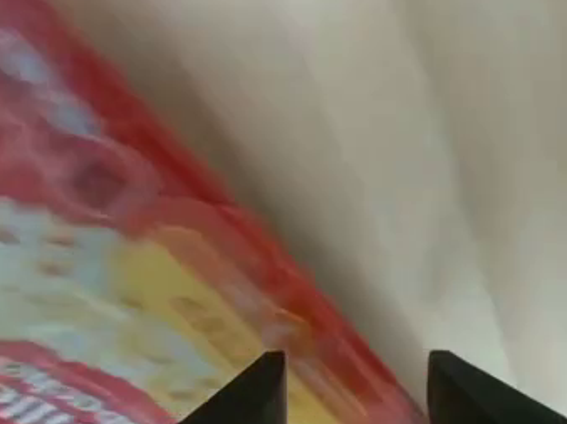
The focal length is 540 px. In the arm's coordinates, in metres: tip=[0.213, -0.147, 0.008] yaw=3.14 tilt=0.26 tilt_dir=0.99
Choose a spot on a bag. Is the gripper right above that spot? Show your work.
Bag: pixel (98, 309)
Spot straight below the gripper: (372, 313)
Error right in the image ≈ -0.064 m
Error up in the image ≈ -0.001 m
Image right, in the arm's axes = (cos(yaw), sin(yaw)) = (cos(3.14), sin(3.14)) = (-1.000, 0.002)
Image up, in the arm's axes = (-sin(yaw), cos(yaw)) = (-0.002, -1.000)
Move = error right × image right + error up × image up = -0.064 × (-1.000, 0.002) + (-0.001) × (-0.002, -1.000) = (0.064, 0.001) m
New position = tip + move = (0.213, -0.147) + (0.064, 0.001) = (0.277, -0.146) m
Distance to move = √(0.064² + 0.001²) = 0.064 m
Lined up (within 0.02 m)? 0.064 ≥ 0.02, so no
